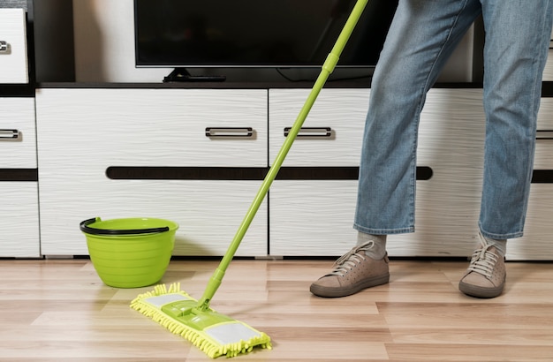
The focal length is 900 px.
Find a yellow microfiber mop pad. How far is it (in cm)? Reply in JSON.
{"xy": [200, 322], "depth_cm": 245.9}
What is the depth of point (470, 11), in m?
2.80
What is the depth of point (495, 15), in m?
2.73
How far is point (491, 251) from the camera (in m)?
2.87
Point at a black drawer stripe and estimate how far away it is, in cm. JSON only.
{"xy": [238, 174], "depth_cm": 321.7}
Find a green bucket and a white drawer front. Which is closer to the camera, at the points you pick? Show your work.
Green bucket: pixel (130, 249), depth ≈ 284.7 cm
White drawer front: pixel (153, 126), depth ≈ 319.2 cm
Compare the depths: 284.7 < 319.2
Answer: green bucket
